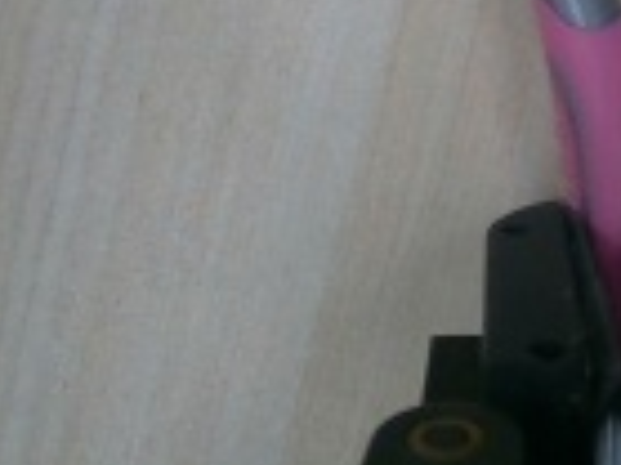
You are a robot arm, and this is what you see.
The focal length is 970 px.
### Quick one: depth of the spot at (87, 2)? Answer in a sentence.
The distance from the camera to the spot at (87, 2) comes out to 0.115 m.

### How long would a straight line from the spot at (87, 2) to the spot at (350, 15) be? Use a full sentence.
A straight line from the spot at (87, 2) to the spot at (350, 15) would be 0.029 m long.

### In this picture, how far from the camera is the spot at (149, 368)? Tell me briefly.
The depth of the spot at (149, 368) is 0.119 m.

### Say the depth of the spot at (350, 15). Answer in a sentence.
The distance from the camera to the spot at (350, 15) comes out to 0.110 m.

